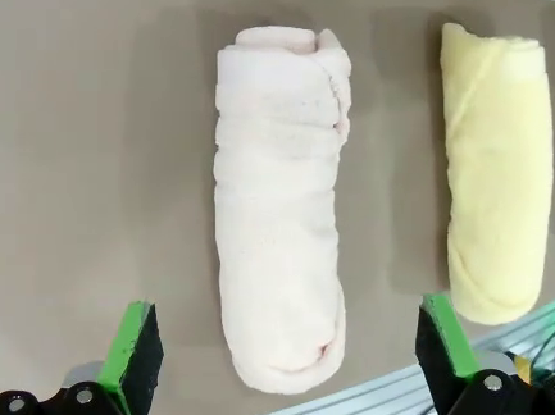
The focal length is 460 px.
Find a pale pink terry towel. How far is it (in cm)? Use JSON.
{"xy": [283, 86], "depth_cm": 23.0}
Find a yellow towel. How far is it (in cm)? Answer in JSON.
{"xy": [494, 77], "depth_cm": 28.0}
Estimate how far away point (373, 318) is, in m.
0.354
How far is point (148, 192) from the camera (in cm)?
28.0
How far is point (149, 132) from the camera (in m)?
0.274
